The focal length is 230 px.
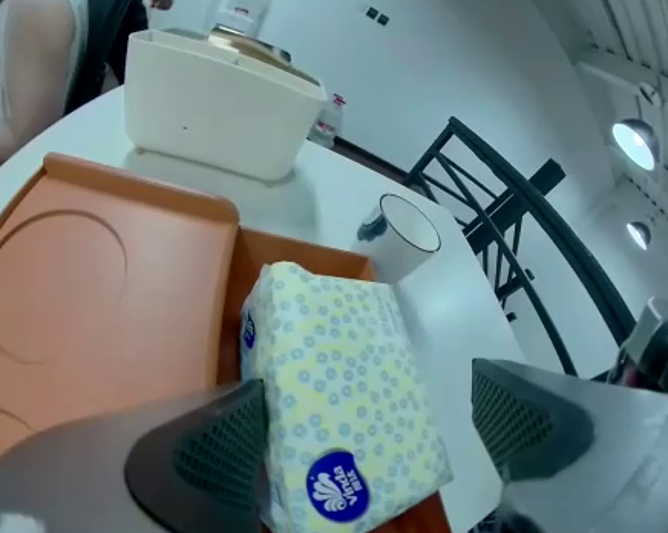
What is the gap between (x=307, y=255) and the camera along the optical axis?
0.185 m

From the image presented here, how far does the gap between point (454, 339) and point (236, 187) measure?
0.345 meters

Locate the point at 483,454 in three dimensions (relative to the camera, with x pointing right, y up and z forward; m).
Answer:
(0.174, -0.233, 0.203)

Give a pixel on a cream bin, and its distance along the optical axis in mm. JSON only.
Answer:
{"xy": [216, 100], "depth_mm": 179}

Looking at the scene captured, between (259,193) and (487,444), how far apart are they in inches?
11.86

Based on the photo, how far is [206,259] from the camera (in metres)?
0.123

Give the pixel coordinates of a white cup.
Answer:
[400, 235]

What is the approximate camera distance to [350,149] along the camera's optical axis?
2.205 metres

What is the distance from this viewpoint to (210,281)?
120 mm

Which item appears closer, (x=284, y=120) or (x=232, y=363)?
(x=232, y=363)

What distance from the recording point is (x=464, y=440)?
0.675ft

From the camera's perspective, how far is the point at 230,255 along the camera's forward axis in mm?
134

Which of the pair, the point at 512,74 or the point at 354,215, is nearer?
the point at 354,215

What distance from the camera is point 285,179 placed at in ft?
1.024

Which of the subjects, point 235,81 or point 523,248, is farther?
point 523,248

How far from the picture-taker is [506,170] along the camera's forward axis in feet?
2.371

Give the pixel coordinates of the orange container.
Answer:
(66, 314)

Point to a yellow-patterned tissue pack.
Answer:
(342, 400)

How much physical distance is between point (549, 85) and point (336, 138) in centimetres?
240.1

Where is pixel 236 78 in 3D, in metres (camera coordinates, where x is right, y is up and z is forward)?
(-0.090, 0.164, 0.165)

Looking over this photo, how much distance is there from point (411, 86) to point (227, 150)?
2310 millimetres
